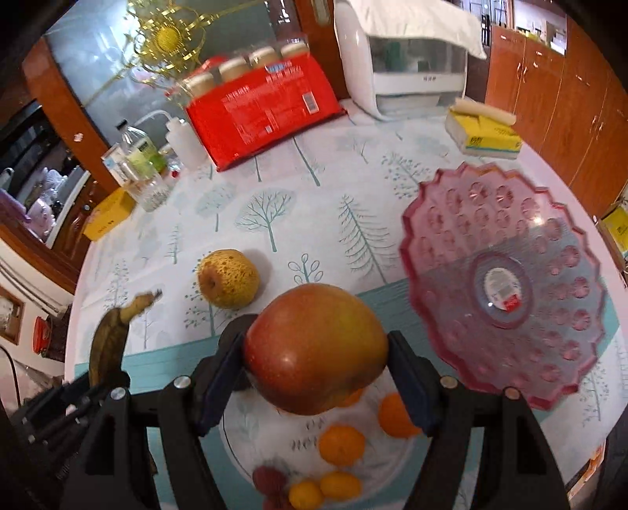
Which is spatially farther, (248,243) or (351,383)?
(248,243)

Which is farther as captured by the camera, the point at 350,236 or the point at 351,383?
the point at 350,236

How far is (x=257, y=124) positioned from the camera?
0.374 metres

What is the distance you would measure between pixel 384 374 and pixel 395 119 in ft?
1.545

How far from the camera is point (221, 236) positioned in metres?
0.337

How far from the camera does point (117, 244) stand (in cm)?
40.7

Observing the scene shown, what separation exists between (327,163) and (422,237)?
0.752ft

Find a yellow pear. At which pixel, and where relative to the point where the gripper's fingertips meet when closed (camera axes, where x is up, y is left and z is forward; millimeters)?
(228, 279), offset (27, 89, 103)

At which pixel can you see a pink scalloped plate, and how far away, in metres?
[506,283], 0.215 metres

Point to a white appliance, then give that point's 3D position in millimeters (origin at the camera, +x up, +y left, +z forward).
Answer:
[408,79], at (351, -173, 311)

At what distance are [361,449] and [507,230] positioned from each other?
30.1 centimetres

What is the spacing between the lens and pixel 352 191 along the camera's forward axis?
32.8cm

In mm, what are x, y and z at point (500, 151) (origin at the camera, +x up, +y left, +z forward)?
(219, -343, 302)

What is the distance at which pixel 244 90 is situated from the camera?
1.076ft

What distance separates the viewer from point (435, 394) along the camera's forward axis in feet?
0.214

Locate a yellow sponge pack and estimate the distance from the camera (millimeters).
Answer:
(485, 133), 285 millimeters

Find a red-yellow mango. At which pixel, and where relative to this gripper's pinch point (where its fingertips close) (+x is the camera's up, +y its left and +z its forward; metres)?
(316, 347), offset (0.008, 0.000, -0.046)

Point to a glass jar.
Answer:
(147, 184)

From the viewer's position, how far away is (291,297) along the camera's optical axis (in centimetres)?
10.0

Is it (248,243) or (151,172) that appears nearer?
(248,243)

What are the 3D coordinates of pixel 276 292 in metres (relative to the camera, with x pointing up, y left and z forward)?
(-0.026, 0.045, 0.274)

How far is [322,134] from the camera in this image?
1.383 feet

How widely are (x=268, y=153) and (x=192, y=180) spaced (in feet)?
0.578
